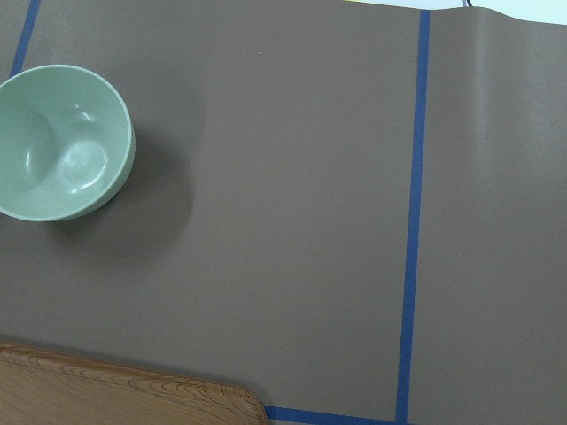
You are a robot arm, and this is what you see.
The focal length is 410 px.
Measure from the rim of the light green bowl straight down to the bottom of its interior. 5 cm.
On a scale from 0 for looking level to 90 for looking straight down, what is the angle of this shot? 77 deg.
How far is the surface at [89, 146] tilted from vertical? 80 deg.
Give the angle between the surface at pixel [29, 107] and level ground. 58 deg.
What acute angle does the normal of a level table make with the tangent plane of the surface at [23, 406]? 89 deg.
